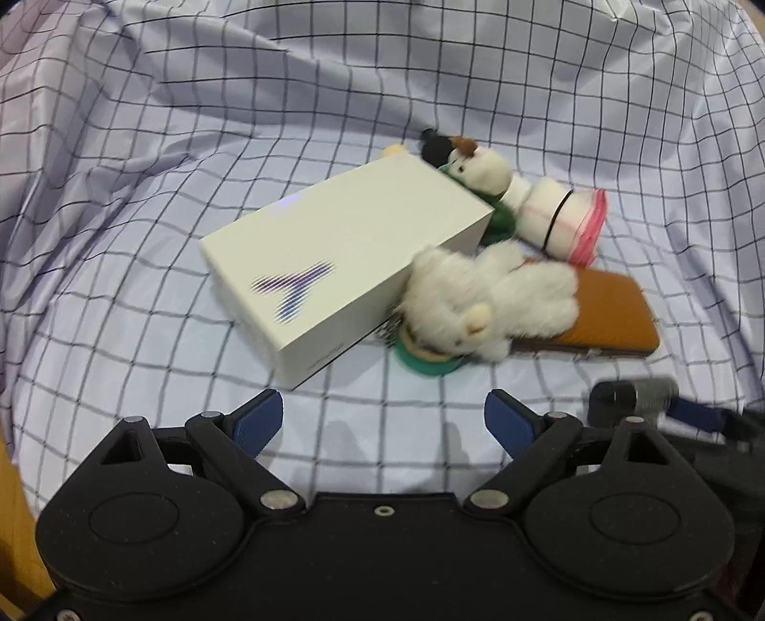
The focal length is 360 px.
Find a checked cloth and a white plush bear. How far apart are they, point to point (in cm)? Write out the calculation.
Checked cloth: at (144, 335), depth ~ 20.5 cm
White plush bear: at (483, 301), depth ~ 18.8 cm
Gap in the image plane ~ 22.1 cm
Depth gap = 20.5 - 18.8 = 1.7 cm
Straight-line distance = sqrt(gap in the image plane**2 + depth gap**2) = sqrt(22.1**2 + 1.7**2) = 22.2 cm
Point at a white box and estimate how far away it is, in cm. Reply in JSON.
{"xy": [344, 258], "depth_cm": 19.4}
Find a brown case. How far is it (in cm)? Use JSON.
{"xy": [607, 320], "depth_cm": 23.5}
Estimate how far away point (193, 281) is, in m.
0.236
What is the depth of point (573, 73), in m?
0.308
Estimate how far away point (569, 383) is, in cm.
21.4
